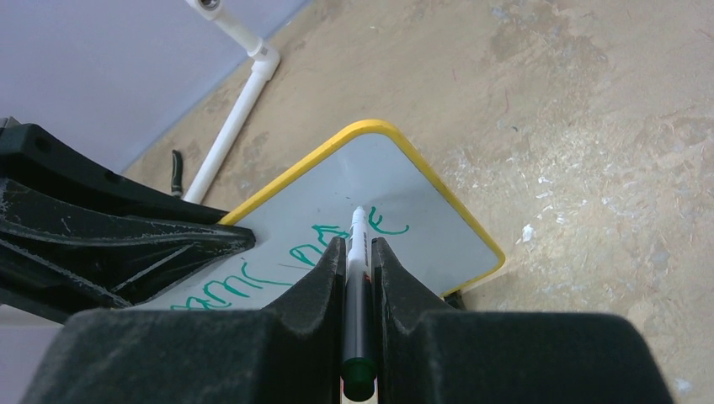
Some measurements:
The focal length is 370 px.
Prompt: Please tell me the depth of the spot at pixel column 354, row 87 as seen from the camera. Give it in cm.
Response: About 49.6 centimeters.

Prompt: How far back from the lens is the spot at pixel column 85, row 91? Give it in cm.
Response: Its depth is about 65.8 centimeters.

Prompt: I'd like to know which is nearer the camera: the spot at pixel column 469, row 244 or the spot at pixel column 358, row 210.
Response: The spot at pixel column 358, row 210 is the nearer one.

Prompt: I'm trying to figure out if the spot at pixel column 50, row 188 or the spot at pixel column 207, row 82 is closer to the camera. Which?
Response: The spot at pixel column 50, row 188 is nearer.

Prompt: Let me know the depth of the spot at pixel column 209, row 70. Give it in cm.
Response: About 68.7 centimeters.

